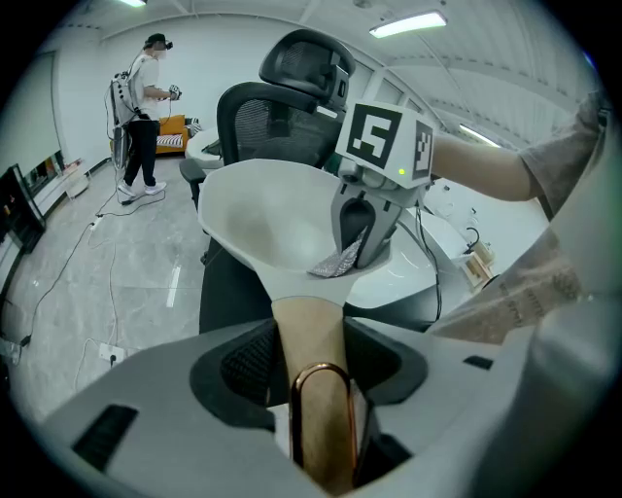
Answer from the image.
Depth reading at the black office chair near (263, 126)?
296 mm
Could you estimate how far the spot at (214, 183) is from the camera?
190 mm
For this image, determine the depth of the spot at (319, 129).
397 mm
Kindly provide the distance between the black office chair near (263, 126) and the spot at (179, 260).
1146 mm
